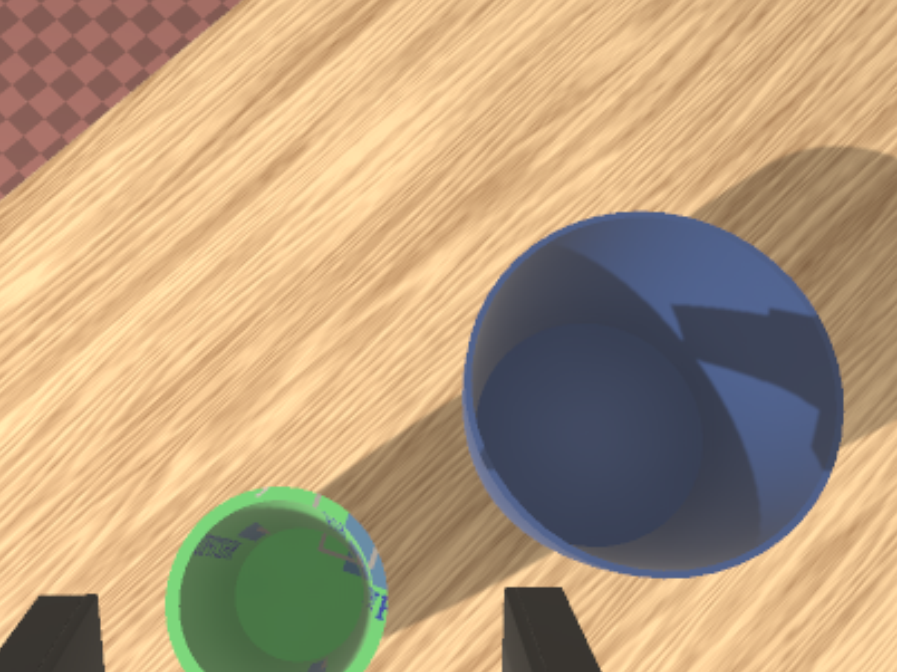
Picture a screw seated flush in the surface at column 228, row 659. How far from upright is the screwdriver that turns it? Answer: 85 degrees
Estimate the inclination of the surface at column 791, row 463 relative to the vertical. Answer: 4 degrees
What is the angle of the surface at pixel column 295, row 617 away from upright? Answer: 90 degrees
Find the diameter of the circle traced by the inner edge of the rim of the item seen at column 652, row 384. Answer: 8.9cm
